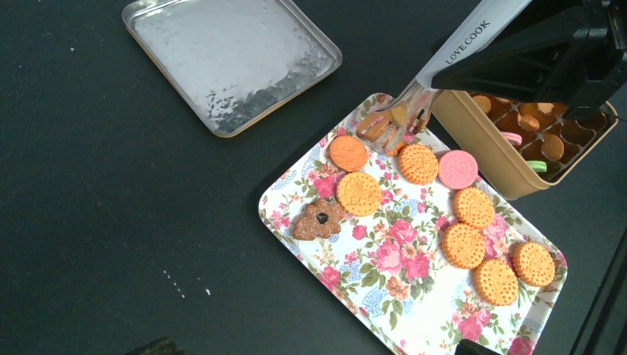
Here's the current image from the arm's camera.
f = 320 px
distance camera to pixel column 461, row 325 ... 31.7 centimeters.
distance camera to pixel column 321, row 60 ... 38.7 centimeters.
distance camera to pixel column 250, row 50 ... 37.0 centimeters.
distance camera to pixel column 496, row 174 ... 37.0 centimeters.
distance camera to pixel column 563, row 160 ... 36.6 centimeters.
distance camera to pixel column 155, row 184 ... 30.0 centimeters.
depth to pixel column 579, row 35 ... 18.1 centimeters.
